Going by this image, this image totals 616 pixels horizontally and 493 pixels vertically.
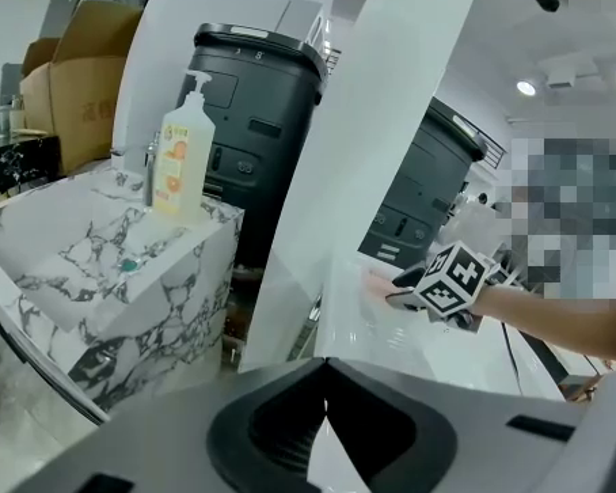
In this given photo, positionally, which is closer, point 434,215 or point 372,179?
point 372,179

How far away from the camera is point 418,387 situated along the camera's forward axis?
6.4 centimetres

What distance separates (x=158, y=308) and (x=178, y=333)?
0.112 metres

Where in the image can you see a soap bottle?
[175,166]

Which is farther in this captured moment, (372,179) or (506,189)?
(506,189)

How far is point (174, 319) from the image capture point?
0.293 meters

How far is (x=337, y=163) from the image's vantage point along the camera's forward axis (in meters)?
0.431

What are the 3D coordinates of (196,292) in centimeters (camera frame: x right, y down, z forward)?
(-21.3, 8.5, 35.9)

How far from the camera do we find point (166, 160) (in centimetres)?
36.2

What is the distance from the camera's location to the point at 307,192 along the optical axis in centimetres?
46.6

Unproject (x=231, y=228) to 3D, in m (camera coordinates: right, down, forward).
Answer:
(-0.173, -0.041, 0.452)

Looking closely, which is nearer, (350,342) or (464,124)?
(350,342)

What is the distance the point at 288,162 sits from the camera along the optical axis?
766 mm

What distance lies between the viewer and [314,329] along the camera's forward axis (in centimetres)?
63.7

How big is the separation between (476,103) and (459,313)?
724.3 cm

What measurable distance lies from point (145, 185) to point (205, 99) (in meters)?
0.460

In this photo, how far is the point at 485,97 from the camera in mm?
3958

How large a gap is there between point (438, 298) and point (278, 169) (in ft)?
2.291
